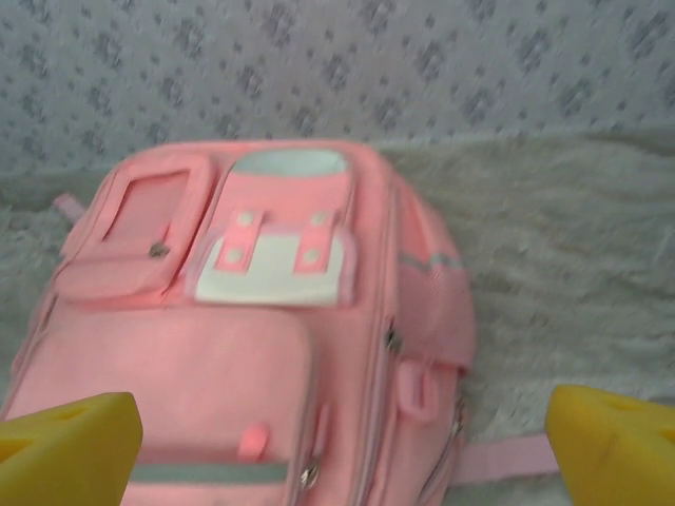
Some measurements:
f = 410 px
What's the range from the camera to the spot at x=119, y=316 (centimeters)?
28.6cm
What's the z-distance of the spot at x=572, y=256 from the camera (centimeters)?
39.9cm
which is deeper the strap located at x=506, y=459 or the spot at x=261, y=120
the spot at x=261, y=120
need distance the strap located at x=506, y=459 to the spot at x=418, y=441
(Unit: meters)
0.098m
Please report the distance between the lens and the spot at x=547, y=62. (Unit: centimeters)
47.8cm
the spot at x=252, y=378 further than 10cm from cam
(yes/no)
yes
